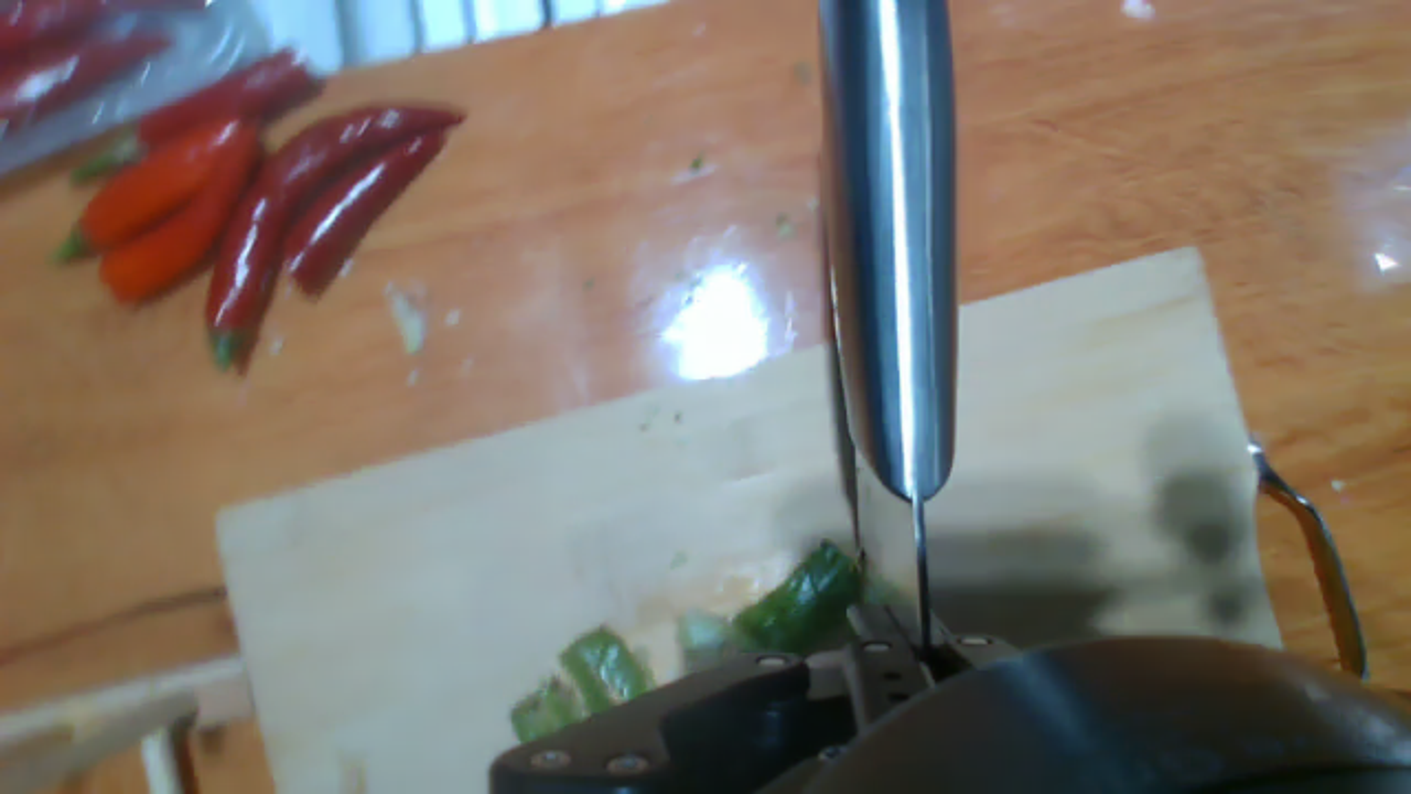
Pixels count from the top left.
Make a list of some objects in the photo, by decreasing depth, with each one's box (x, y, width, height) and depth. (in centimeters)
1. clear plastic bag: [0, 0, 269, 176]; 34.9 cm
2. red chili pepper: [0, 33, 170, 104]; 34.6 cm
3. red chili pepper: [73, 49, 247, 132]; 34.4 cm
4. red chili pepper: [282, 132, 163, 164]; 34.1 cm
5. red chili pepper: [207, 106, 256, 262]; 34.1 cm
6. red chili pepper: [99, 124, 161, 178]; 34.0 cm
7. red chili pepper: [55, 119, 192, 141]; 33.7 cm
8. wooden cutting board: [218, 249, 1061, 543]; 32.8 cm
9. green pepper piece: [511, 677, 75, 66]; 32.4 cm
10. green pepper piece: [560, 626, 95, 89]; 32.4 cm
11. green pepper piece: [677, 609, 79, 64]; 32.3 cm
12. green pepper piece: [734, 540, 128, 113]; 32.1 cm

